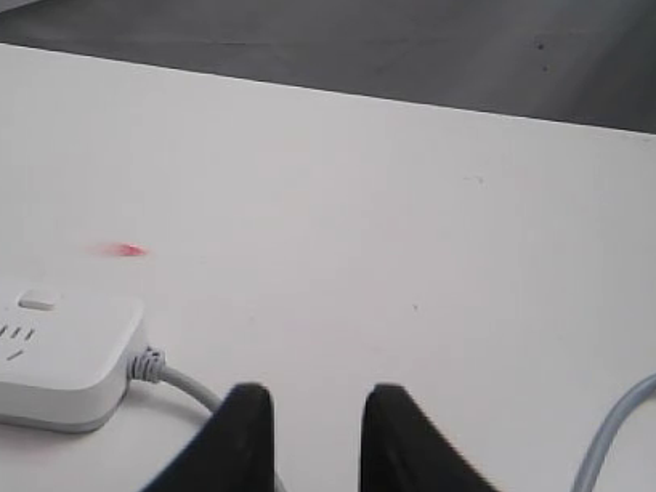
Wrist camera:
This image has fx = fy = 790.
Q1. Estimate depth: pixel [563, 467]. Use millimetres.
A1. About 356 mm

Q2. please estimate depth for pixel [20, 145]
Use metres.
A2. About 0.579 m

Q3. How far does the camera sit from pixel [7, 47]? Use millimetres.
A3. About 744 mm

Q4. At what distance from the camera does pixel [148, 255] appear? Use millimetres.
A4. About 472 mm

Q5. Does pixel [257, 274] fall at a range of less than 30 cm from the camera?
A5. Nope

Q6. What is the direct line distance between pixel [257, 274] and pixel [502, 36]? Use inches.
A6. About 33.8 in

